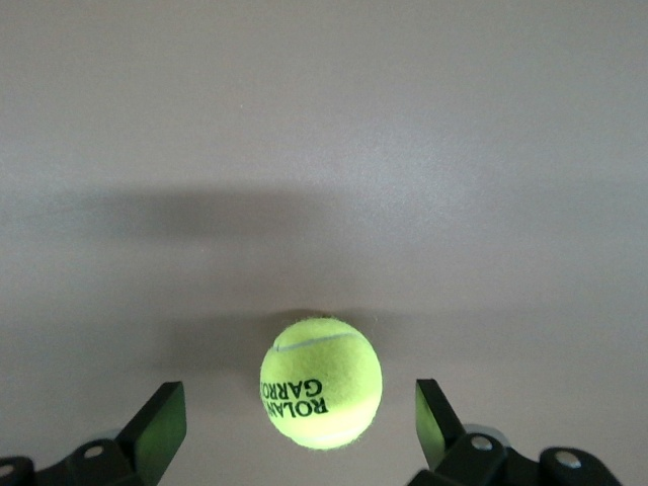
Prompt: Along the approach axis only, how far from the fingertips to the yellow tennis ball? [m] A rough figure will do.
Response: To be level with the yellow tennis ball, the gripper must still advance 0.03 meters.

